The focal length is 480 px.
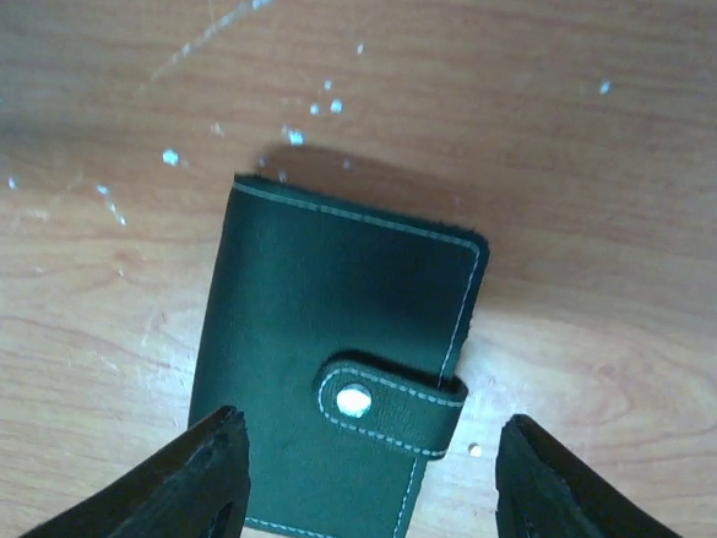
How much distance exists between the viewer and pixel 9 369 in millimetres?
178

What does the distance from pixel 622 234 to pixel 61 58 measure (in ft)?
0.585

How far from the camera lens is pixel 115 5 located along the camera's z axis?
14.6cm

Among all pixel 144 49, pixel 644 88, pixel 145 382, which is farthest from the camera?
pixel 145 382

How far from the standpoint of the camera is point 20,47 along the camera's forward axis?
153 millimetres

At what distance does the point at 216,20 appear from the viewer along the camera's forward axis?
14.2cm

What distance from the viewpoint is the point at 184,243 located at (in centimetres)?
15.7

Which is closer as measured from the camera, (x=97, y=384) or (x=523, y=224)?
(x=523, y=224)

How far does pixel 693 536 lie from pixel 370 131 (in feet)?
0.525

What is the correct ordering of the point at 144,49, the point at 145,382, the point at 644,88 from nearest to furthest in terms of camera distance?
the point at 644,88 → the point at 144,49 → the point at 145,382

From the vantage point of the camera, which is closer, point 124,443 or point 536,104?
point 536,104

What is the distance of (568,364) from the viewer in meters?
0.143

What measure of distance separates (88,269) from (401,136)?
4.48 inches

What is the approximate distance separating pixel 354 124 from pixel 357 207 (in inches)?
1.13

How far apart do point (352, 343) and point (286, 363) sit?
0.066 feet

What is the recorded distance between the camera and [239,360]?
14.0cm

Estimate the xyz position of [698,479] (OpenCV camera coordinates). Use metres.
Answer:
(0.104, 0.065, 0.143)

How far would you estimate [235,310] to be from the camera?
0.138 metres

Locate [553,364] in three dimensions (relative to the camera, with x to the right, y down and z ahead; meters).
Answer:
(0.059, 0.029, 0.144)

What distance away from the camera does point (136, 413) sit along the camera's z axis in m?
0.172

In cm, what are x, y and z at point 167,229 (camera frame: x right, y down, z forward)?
(-6.2, -1.3, 15.7)

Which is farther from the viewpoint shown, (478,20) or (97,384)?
(97,384)

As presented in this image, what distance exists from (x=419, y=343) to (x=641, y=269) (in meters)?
0.067
